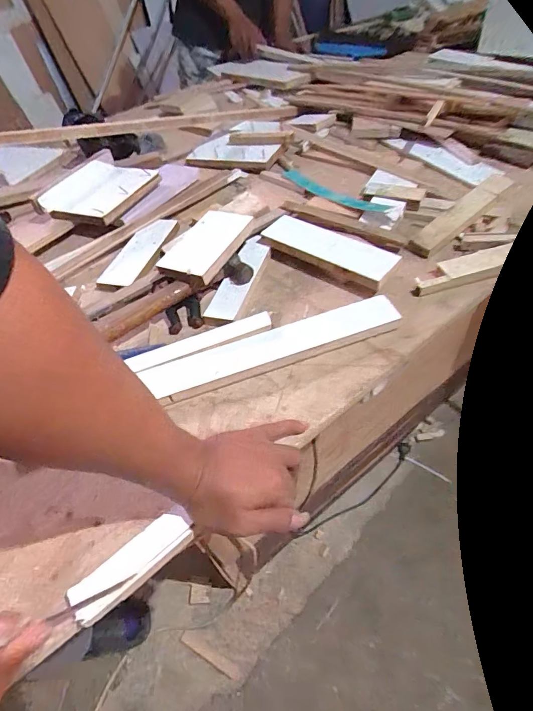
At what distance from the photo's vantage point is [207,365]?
19.31 inches

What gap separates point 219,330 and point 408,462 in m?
0.845

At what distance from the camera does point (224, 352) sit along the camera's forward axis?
494mm

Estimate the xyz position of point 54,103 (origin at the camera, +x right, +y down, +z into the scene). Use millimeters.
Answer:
(-1153, -1372, 2133)

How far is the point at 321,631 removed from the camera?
0.908 metres

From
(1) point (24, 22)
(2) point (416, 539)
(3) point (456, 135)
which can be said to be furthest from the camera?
(1) point (24, 22)

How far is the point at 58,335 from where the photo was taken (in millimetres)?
194

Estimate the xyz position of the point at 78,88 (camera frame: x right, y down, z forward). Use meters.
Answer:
(-1.008, -1.430, 2.103)

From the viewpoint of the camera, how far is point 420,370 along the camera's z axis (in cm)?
86.9

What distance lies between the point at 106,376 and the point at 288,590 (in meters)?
0.955

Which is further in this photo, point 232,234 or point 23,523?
point 232,234

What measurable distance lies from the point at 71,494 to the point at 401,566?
2.786 feet

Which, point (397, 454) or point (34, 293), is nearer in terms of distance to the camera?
point (34, 293)

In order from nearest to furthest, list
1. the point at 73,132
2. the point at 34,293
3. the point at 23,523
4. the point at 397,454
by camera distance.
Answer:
the point at 34,293
the point at 23,523
the point at 73,132
the point at 397,454

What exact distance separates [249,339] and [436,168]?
534 millimetres

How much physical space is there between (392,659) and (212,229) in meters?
0.950

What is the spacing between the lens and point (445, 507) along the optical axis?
3.340 ft

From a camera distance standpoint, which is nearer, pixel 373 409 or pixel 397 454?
pixel 373 409

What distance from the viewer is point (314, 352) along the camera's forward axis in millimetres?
489

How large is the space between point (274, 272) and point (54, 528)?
1.419 ft

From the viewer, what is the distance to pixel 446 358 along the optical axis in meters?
0.916

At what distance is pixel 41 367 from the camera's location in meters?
0.192

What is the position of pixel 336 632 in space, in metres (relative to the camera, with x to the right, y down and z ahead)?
(0.159, 0.636, 0.899)
